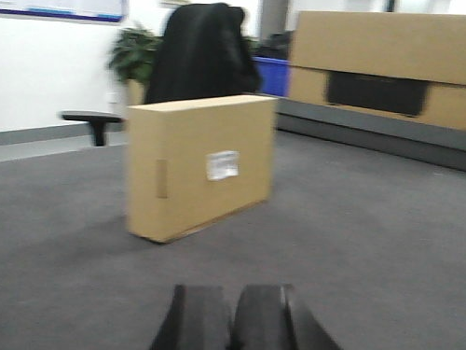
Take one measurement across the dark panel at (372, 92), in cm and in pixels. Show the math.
Actual size ≈ 23.7 cm
Edge pixels: (327, 86), (424, 99)
Apparent size = √((424 − 327)² + (99 − 86)²) = 98 px
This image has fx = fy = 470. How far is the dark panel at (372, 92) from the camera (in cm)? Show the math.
Distance from the camera = focal length × actual size ÷ apparent size = 470 × 23.7 ÷ 98 = 113.7 cm
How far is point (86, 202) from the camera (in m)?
0.652
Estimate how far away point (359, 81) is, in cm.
110.5
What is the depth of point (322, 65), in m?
1.149
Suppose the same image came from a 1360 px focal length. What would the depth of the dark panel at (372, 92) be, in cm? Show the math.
Distance from the camera = focal length × actual size ÷ apparent size = 1360 × 23.7 ÷ 98 = 328.9 cm
